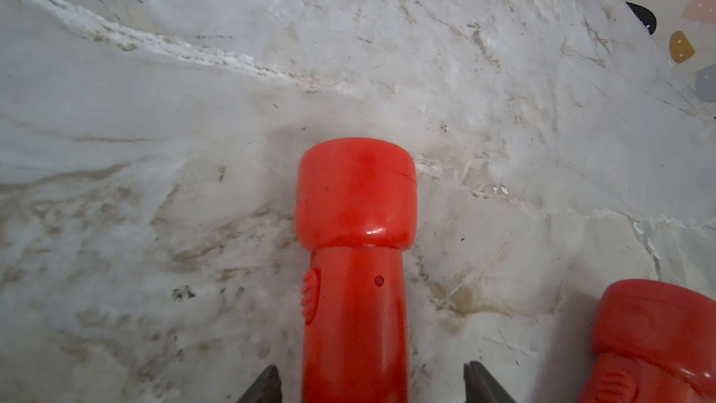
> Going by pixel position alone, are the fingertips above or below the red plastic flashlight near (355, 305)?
Below
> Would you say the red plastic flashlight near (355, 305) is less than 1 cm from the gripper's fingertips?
No
